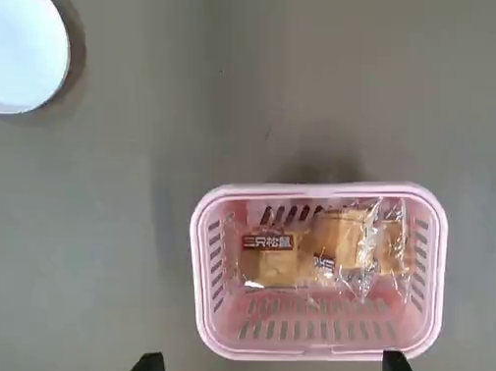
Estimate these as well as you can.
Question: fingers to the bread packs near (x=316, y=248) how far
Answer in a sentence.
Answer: The bread packs near (x=316, y=248) are 12.6 in away.

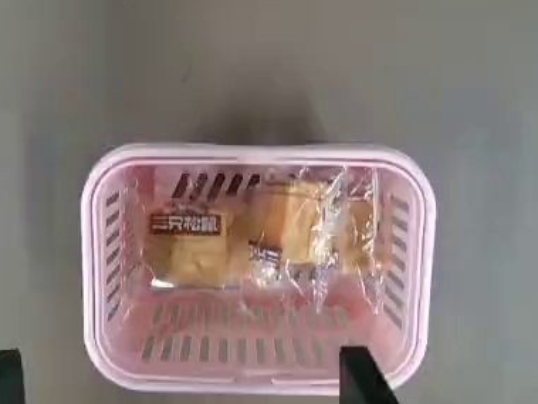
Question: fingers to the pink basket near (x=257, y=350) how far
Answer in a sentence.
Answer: The pink basket is 14.4 in away.

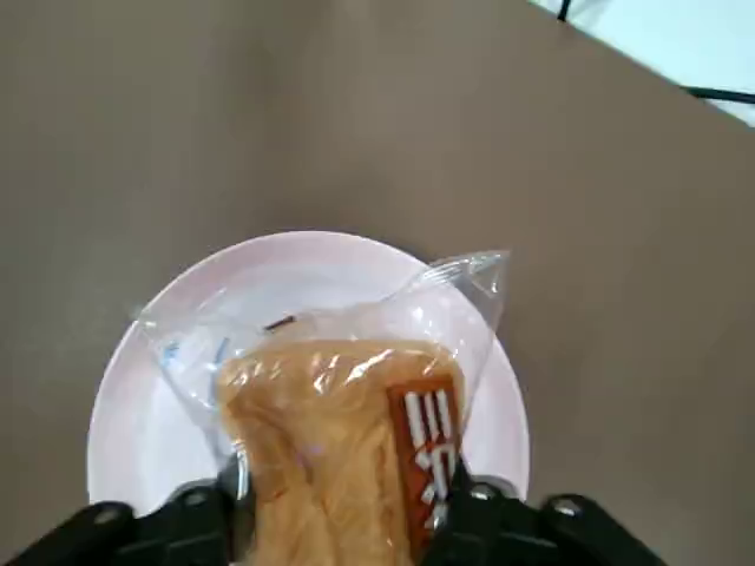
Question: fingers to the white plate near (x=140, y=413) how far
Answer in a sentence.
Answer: The white plate near (x=140, y=413) is 4.3 in away.

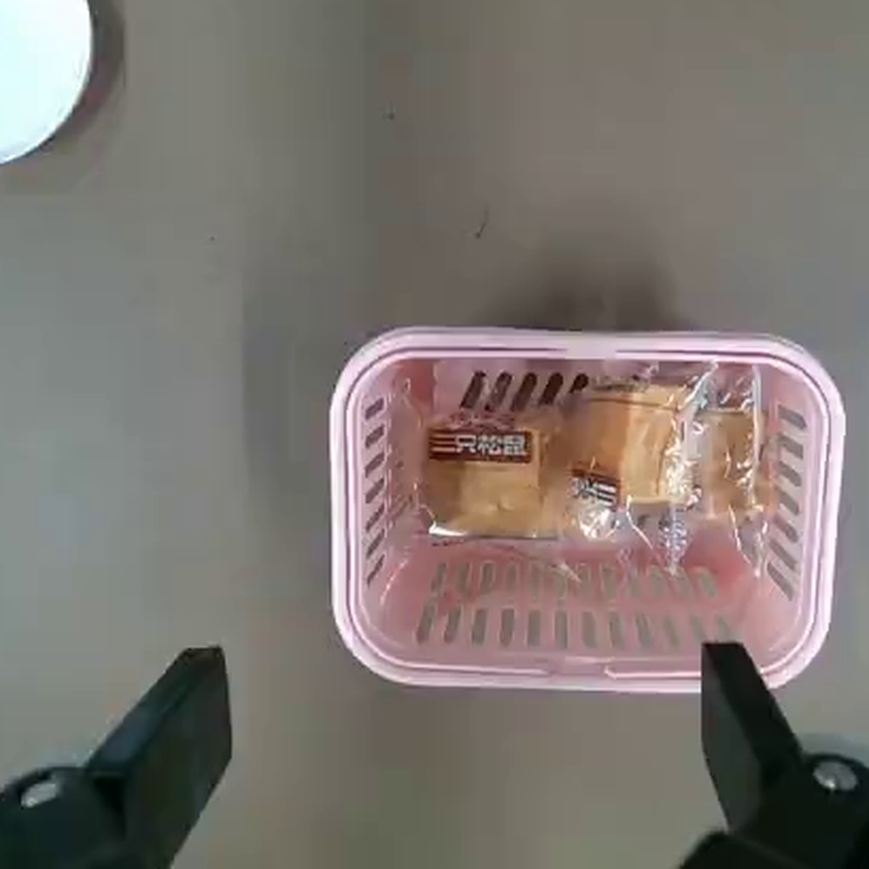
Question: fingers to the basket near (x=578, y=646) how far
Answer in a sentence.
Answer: The basket is 14.0 in away.

